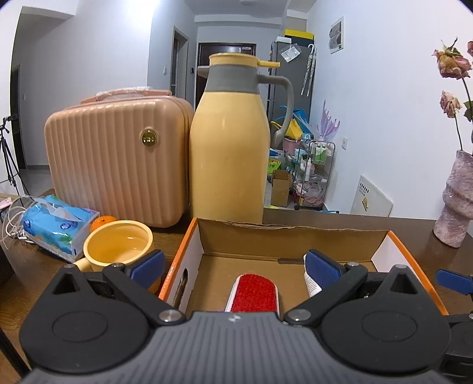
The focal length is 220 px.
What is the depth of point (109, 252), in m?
0.274
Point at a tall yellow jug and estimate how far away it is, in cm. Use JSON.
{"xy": [229, 139], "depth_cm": 32.1}
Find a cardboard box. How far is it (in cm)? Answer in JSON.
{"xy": [215, 252], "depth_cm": 34.7}
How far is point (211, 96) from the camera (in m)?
0.314
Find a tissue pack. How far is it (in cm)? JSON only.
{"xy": [56, 226], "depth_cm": 27.2}
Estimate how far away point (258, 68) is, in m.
0.313
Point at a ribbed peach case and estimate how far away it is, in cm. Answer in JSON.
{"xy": [104, 169], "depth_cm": 33.7}
